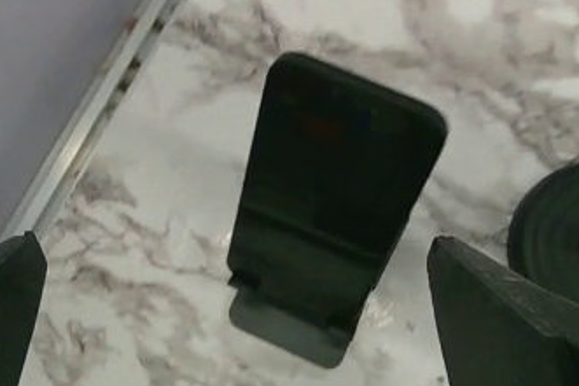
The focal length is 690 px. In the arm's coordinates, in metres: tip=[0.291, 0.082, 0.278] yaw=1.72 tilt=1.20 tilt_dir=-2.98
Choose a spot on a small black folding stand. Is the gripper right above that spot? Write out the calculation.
Small black folding stand: pixel (347, 149)
Spot straight below the gripper: (275, 340)
Error right in the picture ≈ 0.034 m
Error up in the picture ≈ 0.062 m
Picture right, in the arm's axes = (cos(yaw), sin(yaw)) = (cos(1.72), sin(1.72)) = (-0.149, 0.989)
Picture up, in the arm's axes = (-sin(yaw), cos(yaw)) = (-0.989, -0.149)
Move = error right × picture right + error up × picture up = 0.034 × (-0.149, 0.989) + 0.062 × (-0.989, -0.149) = (-0.066, 0.024) m
Target = tip + move = (0.291, 0.082) + (-0.066, 0.024) = (0.225, 0.106) m
Length of the move = √((-0.066)² + 0.024²) = 0.070 m
Lined up (within 0.02 m)? 0.070 ≥ 0.02, so no
